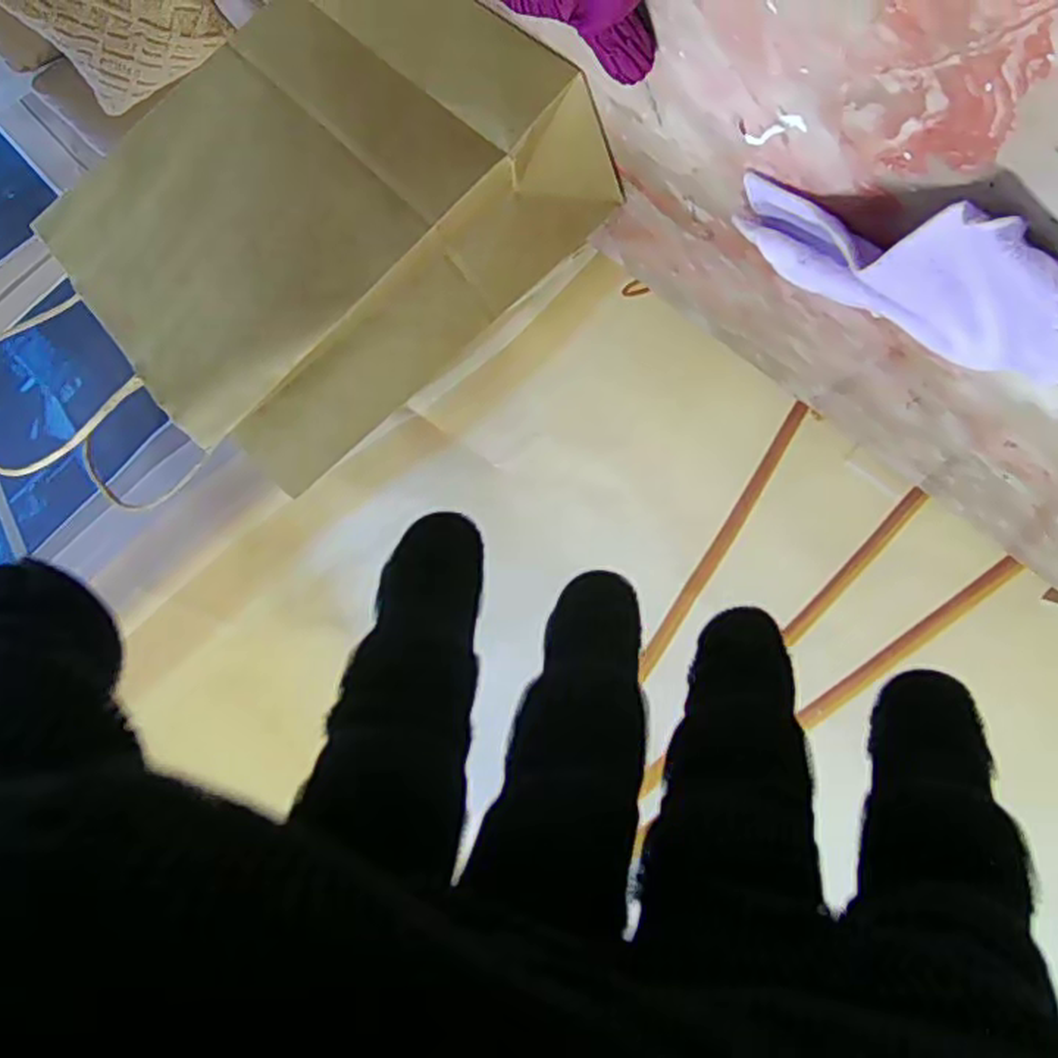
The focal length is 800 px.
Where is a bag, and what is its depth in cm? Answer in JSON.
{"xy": [321, 222], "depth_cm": 42.0}
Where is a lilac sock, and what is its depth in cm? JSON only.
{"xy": [954, 301], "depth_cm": 26.2}
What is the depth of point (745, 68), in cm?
29.2
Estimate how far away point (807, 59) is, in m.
0.261
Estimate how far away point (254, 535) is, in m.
0.630
